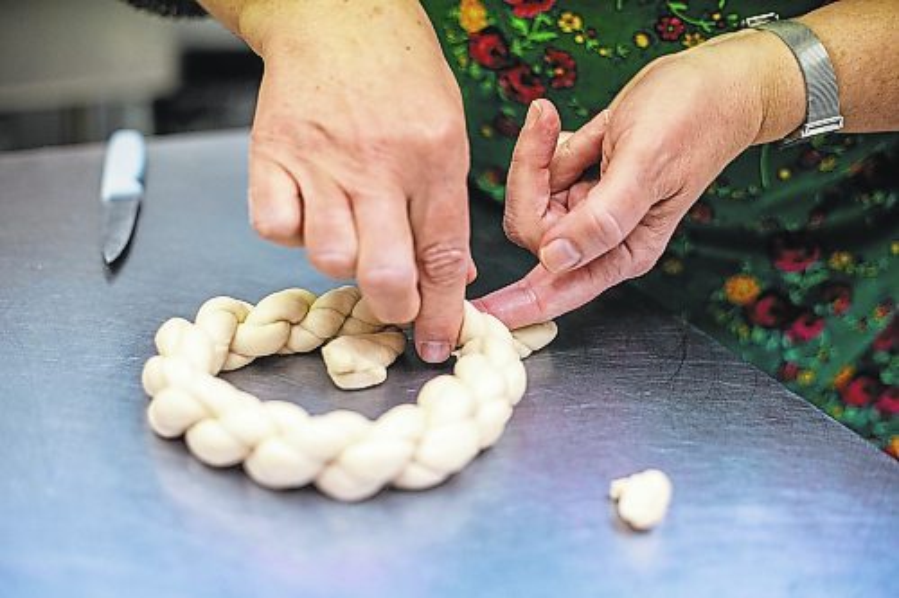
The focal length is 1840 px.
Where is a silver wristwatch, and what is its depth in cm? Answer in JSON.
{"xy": [809, 72], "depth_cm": 85.8}
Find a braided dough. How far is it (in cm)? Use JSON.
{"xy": [347, 363], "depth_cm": 82.7}
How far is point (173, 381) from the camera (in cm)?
79.3
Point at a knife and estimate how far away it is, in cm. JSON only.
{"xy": [121, 191], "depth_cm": 105.2}
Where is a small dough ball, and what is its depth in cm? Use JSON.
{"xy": [642, 498], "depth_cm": 75.3}
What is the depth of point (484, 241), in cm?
101.1
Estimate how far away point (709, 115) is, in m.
0.840
